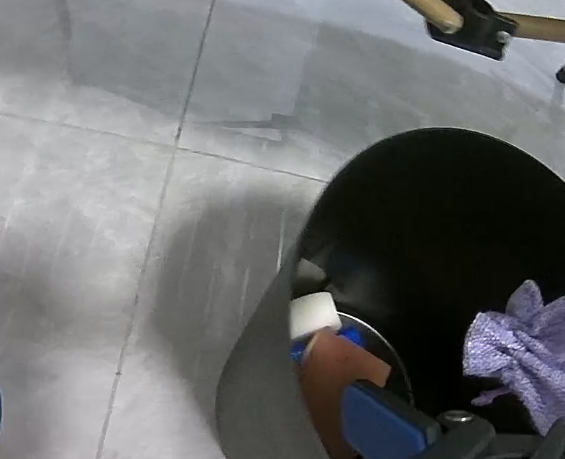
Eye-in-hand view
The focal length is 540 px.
[INFO] the point at (231,301) depth from viewpoint: 49.3 centimetres
[INFO] the grey tiled floor at (33,206) ↔ the white block at (313,314) distance: 28.7 centimetres
[INFO] camera range to the white block at (313,314): 44.5 centimetres
[INFO] front-most of the point at (444,264), the point at (129,66): The point at (444,264)
[INFO] the grey tiled floor at (33,206) distance from viewpoint: 48.3 centimetres
[INFO] line length the point at (444,264) to the point at (389,279): 6.0 centimetres
[INFO] camera proximity the point at (450,0) vs the point at (389,279): The point at (450,0)
